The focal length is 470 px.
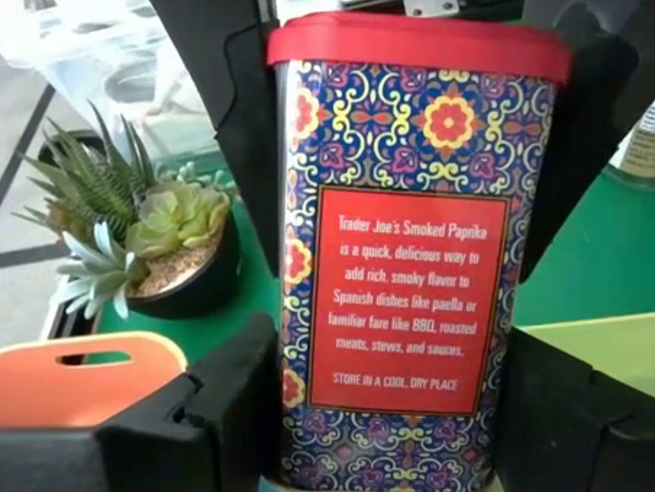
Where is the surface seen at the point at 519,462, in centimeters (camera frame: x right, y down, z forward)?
(3.2, 3.6, 7.7)

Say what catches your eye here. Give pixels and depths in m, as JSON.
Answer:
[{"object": "potted succulent", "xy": [148, 227], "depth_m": 0.292}]

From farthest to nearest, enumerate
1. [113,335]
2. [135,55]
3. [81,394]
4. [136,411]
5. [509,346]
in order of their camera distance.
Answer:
[135,55], [81,394], [113,335], [509,346], [136,411]

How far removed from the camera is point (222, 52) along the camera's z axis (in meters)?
0.078

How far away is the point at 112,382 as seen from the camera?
0.915ft

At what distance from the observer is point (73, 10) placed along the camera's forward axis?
32.0cm

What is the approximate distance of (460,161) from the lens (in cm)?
7.1

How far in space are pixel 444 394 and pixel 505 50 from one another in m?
0.055

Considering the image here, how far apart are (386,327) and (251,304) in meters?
0.269

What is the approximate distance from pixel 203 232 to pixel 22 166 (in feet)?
6.632

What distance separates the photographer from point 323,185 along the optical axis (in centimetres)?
7.2

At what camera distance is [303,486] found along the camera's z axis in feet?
0.277

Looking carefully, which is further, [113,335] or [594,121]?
[113,335]

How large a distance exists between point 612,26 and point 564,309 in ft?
0.776

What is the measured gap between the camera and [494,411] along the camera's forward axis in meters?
0.082

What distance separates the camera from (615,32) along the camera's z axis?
0.084 metres

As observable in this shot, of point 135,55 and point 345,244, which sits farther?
point 135,55

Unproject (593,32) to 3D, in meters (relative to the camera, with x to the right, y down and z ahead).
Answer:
(0.050, -0.040, 0.088)
